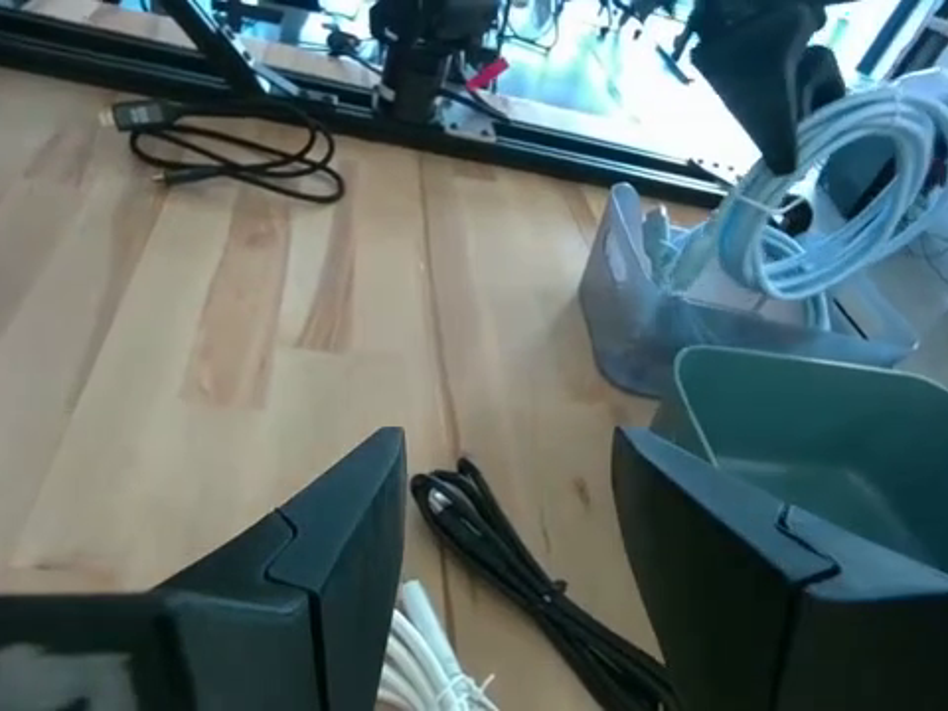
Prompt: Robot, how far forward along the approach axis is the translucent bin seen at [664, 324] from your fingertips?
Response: 283 millimetres

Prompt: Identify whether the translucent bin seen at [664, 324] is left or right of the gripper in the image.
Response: right

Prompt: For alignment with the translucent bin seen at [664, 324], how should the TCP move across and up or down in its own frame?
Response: right by 112 millimetres / down by 69 millimetres

